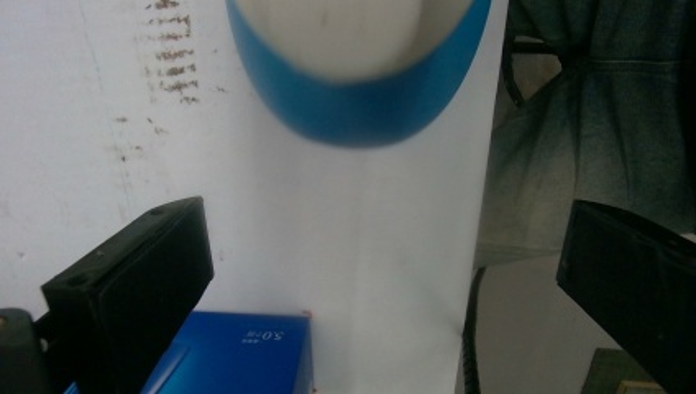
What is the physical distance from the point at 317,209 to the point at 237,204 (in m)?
0.068

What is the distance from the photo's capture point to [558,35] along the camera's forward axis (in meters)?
0.381

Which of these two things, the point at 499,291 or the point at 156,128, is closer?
the point at 156,128

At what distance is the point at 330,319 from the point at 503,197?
24.1 centimetres

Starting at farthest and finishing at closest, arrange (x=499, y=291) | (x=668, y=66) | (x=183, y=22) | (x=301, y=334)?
(x=499, y=291)
(x=668, y=66)
(x=301, y=334)
(x=183, y=22)

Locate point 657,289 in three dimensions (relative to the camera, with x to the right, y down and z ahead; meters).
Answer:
(0.058, 0.017, 0.066)

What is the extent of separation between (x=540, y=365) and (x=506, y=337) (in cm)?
17.0

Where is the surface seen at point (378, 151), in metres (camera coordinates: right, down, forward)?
(0.023, -0.035, 0.278)

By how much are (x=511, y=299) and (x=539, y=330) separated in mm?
157

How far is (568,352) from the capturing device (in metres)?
1.157

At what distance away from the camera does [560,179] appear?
39.6 centimetres

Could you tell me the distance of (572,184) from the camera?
393 millimetres

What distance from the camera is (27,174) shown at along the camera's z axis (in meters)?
0.298

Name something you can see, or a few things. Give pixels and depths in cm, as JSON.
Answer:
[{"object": "blue box", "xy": [238, 358], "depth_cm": 28.3}]

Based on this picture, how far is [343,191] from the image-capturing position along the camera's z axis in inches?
11.42

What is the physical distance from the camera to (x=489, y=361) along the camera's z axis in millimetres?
1178

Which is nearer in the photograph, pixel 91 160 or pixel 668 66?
pixel 91 160

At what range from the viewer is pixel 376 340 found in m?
0.337
